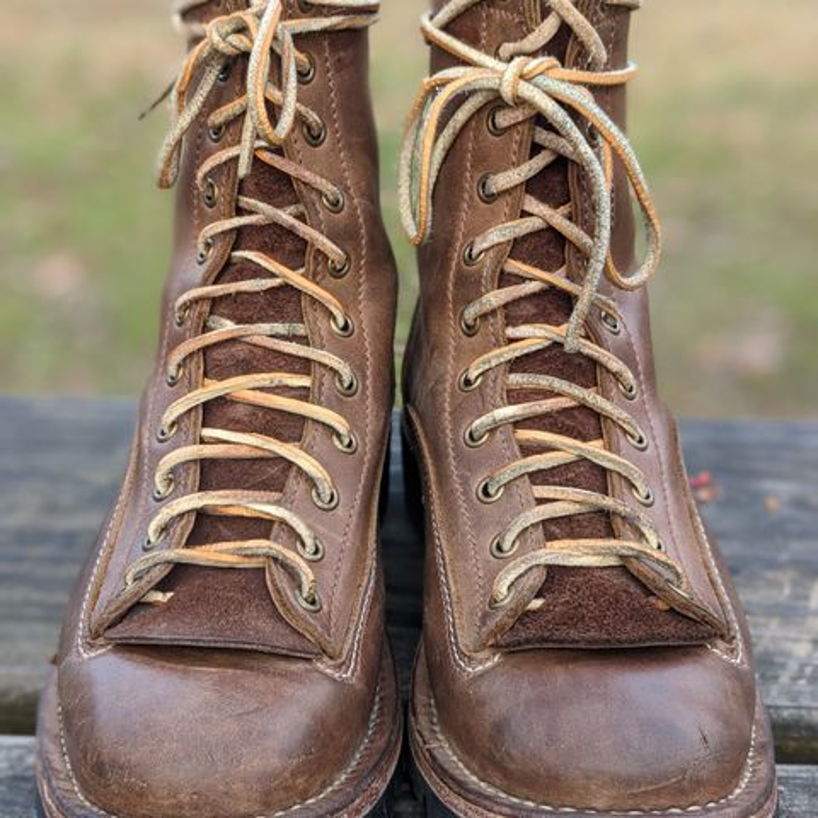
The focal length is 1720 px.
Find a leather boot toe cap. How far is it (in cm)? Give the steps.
Position in the image: (605, 728)
Edge pixels: (442, 728), (748, 728)
Size in the image = 748 − 442 = 306 px
Physical size ≈ 9.9 cm
Depth = focal length × physical size ÷ size in the image = 1720 × 9.9 ÷ 306 = 55.6 cm
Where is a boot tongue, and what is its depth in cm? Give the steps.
Position in the image: (244, 588)
Edge pixels: (218, 645), (239, 5)
Size in the image = √((239 − 218)² + (645 − 5)²) = 640 px
Physical size ≈ 21.6 cm
Depth = focal length × physical size ÷ size in the image = 1720 × 21.6 ÷ 640 = 58.0 cm
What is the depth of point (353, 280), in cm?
64.9
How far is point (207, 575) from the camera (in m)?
0.582
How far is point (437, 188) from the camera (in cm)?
64.3
